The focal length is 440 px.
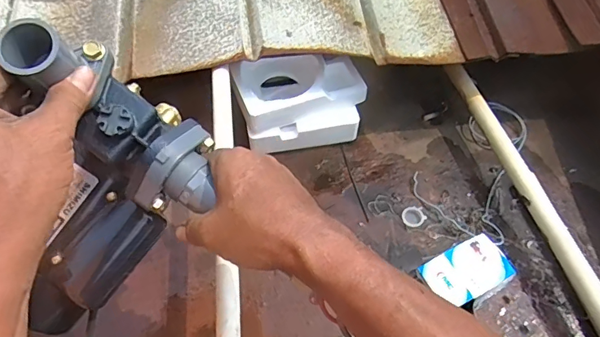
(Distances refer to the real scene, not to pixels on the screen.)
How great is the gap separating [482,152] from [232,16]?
0.507 meters

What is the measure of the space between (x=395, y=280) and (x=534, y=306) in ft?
1.655

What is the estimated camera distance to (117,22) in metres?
0.731

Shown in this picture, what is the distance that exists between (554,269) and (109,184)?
0.647 meters

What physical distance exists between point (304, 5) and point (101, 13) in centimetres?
34.2

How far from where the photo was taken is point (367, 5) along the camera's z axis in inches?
30.37

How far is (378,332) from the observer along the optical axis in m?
0.267

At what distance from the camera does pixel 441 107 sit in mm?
873

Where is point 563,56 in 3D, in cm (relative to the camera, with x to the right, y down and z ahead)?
(45.4, -19.3, 76.8)

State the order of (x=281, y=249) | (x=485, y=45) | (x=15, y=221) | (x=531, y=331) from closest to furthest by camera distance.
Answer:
1. (x=15, y=221)
2. (x=281, y=249)
3. (x=531, y=331)
4. (x=485, y=45)

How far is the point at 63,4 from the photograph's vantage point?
0.763 metres

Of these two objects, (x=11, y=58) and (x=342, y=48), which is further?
(x=342, y=48)

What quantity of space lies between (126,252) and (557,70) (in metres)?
0.779

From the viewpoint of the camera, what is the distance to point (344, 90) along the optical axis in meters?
0.777

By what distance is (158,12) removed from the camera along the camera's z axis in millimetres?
733

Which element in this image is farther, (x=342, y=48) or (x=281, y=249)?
(x=342, y=48)

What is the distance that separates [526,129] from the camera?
820mm

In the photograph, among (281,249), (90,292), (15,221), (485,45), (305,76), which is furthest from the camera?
(305,76)

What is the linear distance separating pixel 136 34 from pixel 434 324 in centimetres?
64.4

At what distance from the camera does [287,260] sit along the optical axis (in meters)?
0.291

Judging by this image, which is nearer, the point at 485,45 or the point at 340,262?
the point at 340,262

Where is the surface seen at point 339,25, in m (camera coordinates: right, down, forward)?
(0.066, -0.238, 0.740)

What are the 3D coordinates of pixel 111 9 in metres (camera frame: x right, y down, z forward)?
(-0.317, -0.268, 0.749)
